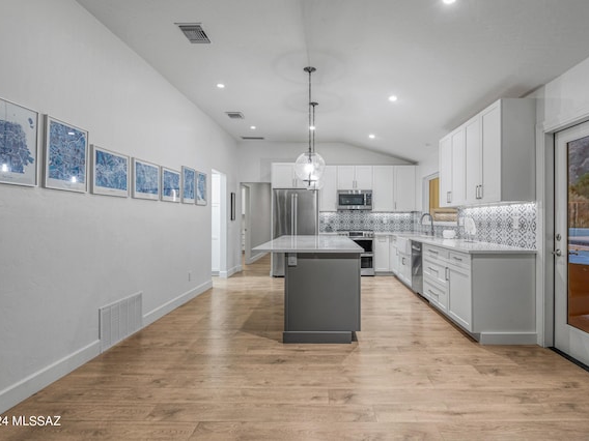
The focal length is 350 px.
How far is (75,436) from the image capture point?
6.30 feet

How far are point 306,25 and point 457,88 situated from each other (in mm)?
1791

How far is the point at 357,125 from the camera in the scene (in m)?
5.85

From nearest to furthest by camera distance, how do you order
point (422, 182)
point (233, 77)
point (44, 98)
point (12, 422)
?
point (12, 422) < point (44, 98) < point (233, 77) < point (422, 182)

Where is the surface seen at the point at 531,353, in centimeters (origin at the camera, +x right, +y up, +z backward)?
(209, -117, -303)

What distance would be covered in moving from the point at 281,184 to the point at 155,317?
3789mm

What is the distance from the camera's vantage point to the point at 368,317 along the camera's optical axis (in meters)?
4.16

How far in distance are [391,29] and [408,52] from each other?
398 millimetres

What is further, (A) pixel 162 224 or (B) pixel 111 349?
(A) pixel 162 224

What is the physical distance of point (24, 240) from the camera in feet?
7.61

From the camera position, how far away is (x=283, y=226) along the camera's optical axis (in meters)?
6.96

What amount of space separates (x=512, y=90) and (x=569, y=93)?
2.00ft

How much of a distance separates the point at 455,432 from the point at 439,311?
104 inches

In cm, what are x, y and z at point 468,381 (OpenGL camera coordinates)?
(126, -117, -251)

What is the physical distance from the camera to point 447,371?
8.82 feet

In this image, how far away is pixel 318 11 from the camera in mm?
2687

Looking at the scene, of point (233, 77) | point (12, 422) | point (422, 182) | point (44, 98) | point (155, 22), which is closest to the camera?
point (12, 422)

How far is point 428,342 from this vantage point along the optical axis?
3.33m

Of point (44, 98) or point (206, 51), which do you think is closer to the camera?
point (44, 98)

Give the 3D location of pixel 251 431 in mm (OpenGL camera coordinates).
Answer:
(-238, -1172, -1951)

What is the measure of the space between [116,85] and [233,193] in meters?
3.98

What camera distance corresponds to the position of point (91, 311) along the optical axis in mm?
2970
